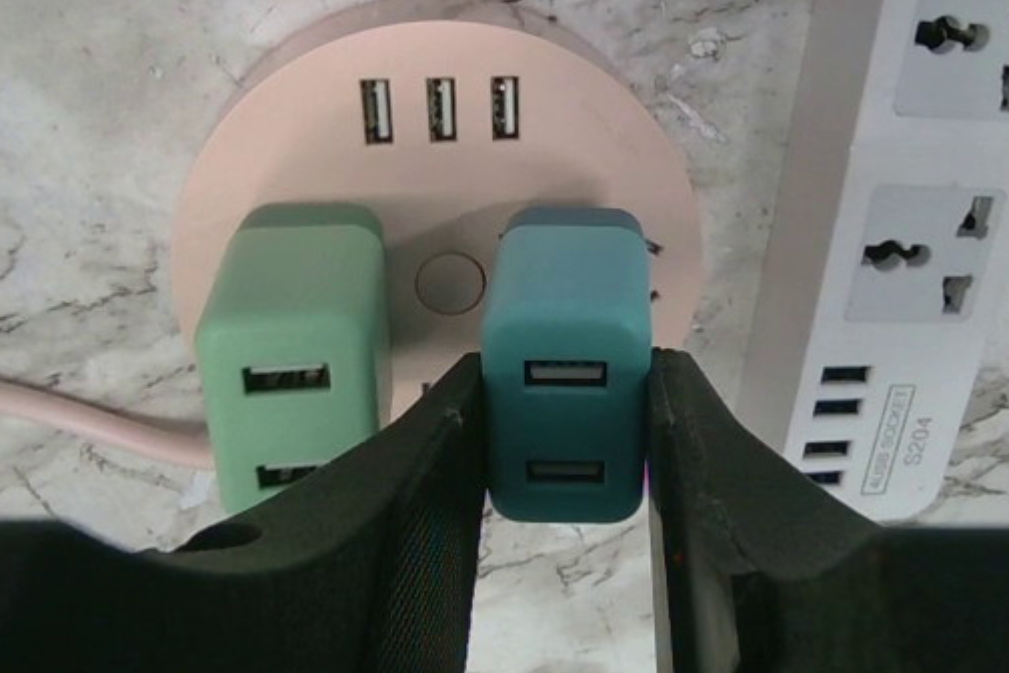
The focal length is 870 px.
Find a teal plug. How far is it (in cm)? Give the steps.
Location: (565, 335)
Endpoints: (483, 365), (649, 365)
Size in pixels = 649 - 483 = 166 px
Physical size ≈ 2.4 cm
Depth = focal length · physical size / size in pixels = 870 · 2.4 / 166 = 12.6 cm
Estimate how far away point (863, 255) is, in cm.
20.2
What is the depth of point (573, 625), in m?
0.27
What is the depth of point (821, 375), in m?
0.21
